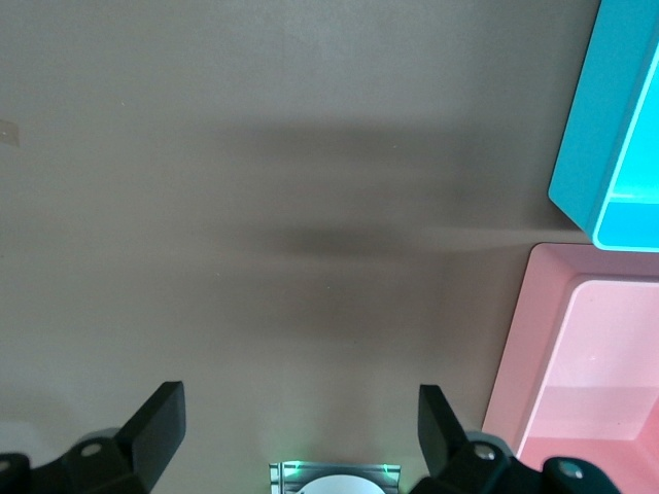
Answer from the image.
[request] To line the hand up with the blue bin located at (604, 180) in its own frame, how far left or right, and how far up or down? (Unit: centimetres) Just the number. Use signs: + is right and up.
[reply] [+22.7, +9.6]
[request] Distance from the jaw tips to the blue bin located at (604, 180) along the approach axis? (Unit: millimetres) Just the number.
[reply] 157
